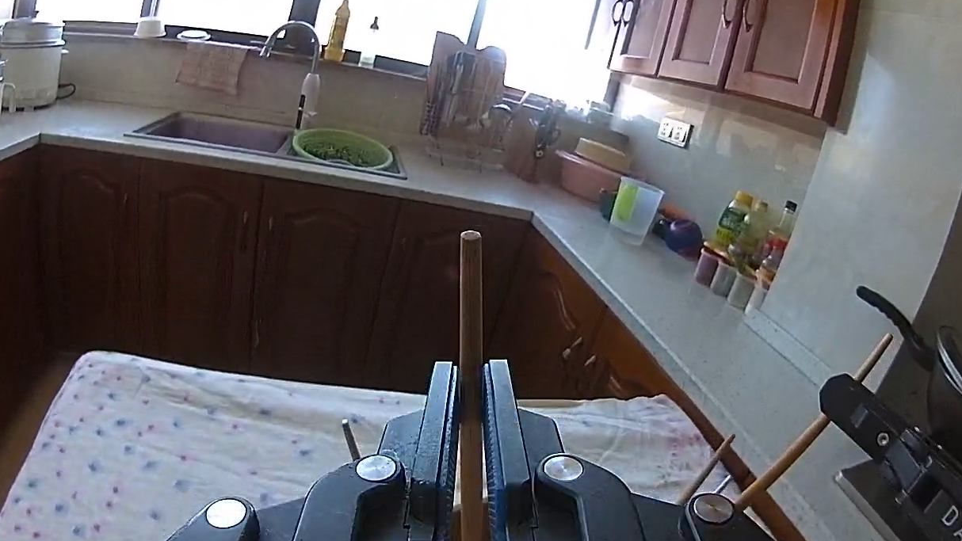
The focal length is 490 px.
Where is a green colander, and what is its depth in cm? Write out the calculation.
Position in the image: (318, 143)
Opposite edges: (293, 138), (392, 157)
Size in pixels = sqrt((392 - 293)^2 + (157 - 138)^2) = 101 px
Real size ≈ 30.3 cm
Distance from the camera = focal length * real size / size in pixels = 490 * 30.3 / 101 = 147.0 cm
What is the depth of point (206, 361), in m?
1.297
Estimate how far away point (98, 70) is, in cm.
135.0
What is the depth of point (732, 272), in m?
1.014
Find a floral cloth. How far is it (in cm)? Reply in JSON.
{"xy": [138, 443], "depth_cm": 36.0}
